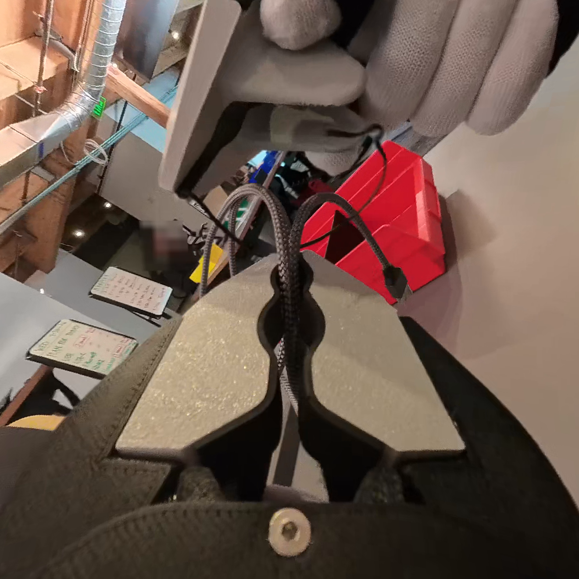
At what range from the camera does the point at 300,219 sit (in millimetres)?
123

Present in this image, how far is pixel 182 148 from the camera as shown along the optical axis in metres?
0.12

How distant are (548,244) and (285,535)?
0.35 meters

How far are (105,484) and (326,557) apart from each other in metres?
0.04

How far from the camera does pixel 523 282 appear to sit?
12.18 inches

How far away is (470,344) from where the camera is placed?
323 millimetres

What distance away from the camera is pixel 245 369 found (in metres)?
0.08

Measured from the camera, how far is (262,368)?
0.08 meters

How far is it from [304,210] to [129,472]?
9.9cm

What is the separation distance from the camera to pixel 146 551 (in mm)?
47

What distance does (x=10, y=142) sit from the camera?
3.31 meters

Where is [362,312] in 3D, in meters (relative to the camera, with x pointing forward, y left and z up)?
(0.095, -0.020, -0.006)

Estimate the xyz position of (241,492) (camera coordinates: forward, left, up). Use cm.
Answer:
(23.9, 3.2, -13.7)

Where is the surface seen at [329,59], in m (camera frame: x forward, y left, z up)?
(0.122, -0.014, 0.080)

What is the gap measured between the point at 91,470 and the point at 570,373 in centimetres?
29.0

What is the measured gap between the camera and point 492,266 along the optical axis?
0.35m
